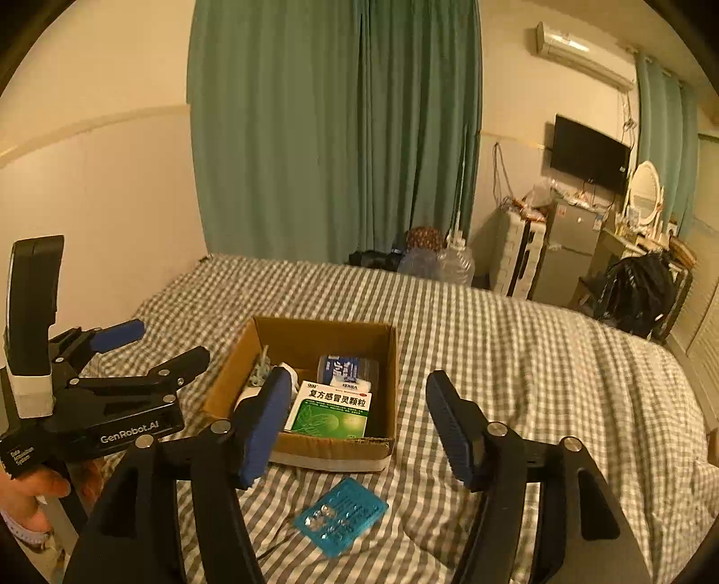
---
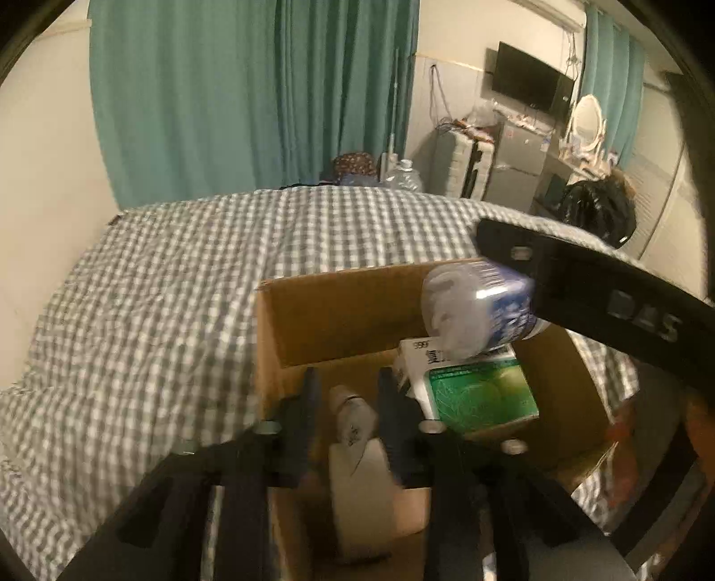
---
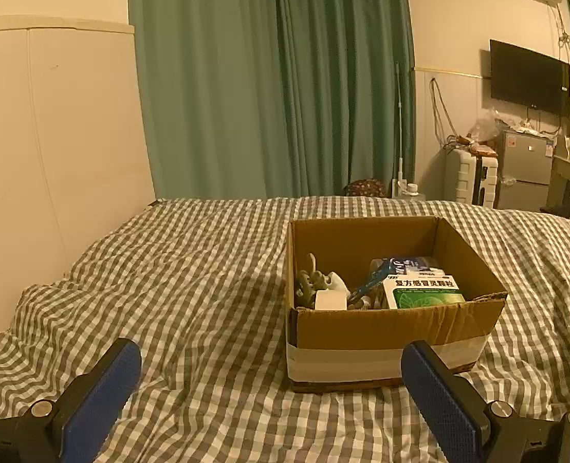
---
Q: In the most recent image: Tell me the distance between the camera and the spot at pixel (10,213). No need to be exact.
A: 38 centimeters
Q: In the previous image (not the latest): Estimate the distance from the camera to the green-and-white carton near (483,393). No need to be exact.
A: 16 centimeters
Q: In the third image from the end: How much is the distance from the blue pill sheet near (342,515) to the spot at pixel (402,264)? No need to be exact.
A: 173 centimeters
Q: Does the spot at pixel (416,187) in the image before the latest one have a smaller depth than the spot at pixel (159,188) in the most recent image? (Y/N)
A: N
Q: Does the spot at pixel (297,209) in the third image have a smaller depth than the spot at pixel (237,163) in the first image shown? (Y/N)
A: Y
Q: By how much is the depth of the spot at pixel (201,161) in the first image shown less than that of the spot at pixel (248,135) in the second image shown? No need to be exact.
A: 39 centimeters
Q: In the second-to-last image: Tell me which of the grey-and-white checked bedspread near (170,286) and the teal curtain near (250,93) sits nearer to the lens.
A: the grey-and-white checked bedspread
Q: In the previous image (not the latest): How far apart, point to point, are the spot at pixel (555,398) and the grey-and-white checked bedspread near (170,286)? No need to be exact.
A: 43 centimeters
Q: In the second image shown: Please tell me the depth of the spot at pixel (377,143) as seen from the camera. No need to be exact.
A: 182 centimeters
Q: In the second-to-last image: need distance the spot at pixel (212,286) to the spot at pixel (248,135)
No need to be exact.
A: 117 centimeters
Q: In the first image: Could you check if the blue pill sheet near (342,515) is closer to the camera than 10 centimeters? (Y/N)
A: N
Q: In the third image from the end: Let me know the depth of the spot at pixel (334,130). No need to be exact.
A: 150 centimeters
